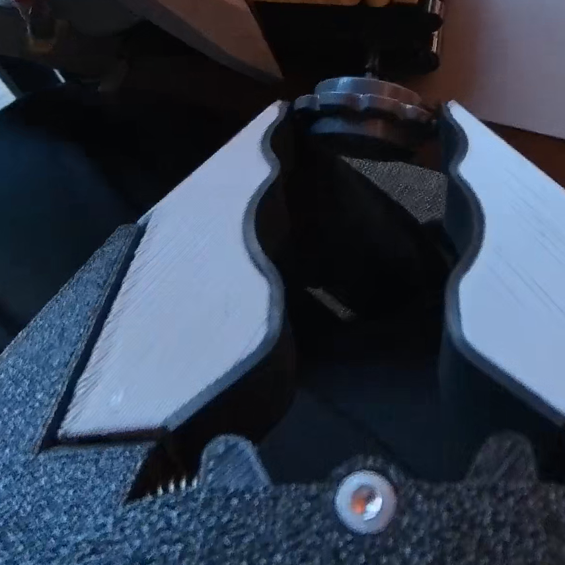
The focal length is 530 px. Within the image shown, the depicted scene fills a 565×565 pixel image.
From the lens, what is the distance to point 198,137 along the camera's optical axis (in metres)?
0.22

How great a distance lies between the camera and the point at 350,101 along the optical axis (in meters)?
0.12

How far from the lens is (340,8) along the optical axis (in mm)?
147

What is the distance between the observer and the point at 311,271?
173 mm

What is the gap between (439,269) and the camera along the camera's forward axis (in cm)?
15.7

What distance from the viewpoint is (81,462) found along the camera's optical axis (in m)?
0.07

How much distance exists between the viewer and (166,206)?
101mm

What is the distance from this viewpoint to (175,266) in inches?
3.53

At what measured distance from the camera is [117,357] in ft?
0.26

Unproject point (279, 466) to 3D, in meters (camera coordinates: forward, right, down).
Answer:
(0.205, 0.001, 0.059)

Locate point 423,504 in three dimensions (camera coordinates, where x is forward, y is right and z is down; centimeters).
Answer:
(5.6, 1.4, 2.0)

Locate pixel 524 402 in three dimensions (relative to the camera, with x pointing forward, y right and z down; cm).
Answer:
(6.6, 3.0, 1.4)
